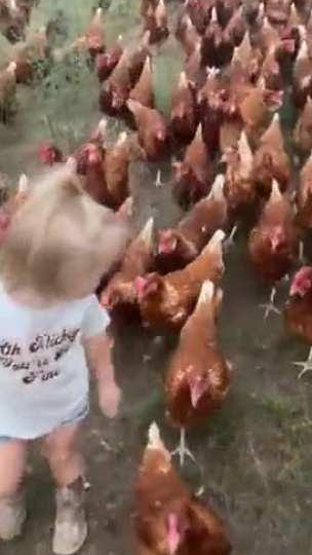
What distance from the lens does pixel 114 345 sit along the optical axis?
262cm

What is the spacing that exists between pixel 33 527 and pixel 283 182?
1.46 metres

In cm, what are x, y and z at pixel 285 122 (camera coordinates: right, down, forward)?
(57, -67, 392)

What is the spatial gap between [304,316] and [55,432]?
2.65 ft

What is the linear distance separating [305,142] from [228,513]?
177 centimetres

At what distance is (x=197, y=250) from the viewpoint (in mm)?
2643

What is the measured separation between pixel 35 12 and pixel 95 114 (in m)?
1.52

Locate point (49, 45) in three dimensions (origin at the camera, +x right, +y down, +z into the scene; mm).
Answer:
(-530, -1154, 4461)

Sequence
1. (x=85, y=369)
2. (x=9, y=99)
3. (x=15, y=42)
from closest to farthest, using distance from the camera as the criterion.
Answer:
(x=85, y=369) < (x=9, y=99) < (x=15, y=42)

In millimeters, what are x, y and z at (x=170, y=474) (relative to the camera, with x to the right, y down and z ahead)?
(30, 397, 1798)

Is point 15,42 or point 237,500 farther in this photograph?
point 15,42

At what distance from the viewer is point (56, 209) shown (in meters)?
1.57

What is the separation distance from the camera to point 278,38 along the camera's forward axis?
4090 millimetres

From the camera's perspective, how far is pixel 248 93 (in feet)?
11.1

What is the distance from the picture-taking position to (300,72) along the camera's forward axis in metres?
3.81

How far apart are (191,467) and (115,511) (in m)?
0.23

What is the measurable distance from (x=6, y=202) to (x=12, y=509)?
3.81 feet

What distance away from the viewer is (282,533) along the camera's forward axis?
2.09 meters

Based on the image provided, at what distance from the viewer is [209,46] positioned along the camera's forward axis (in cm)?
422

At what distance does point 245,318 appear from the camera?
2817 millimetres

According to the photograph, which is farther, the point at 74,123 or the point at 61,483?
the point at 74,123

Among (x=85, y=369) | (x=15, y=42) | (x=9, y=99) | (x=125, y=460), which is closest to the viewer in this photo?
(x=85, y=369)

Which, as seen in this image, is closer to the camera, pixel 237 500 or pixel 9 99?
pixel 237 500
